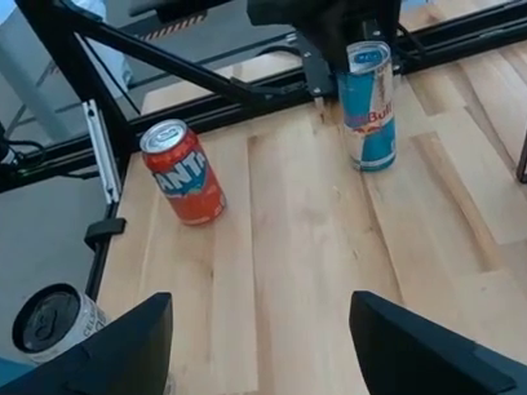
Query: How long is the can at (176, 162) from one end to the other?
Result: 0.129 m
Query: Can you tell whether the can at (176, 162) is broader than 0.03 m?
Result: Yes
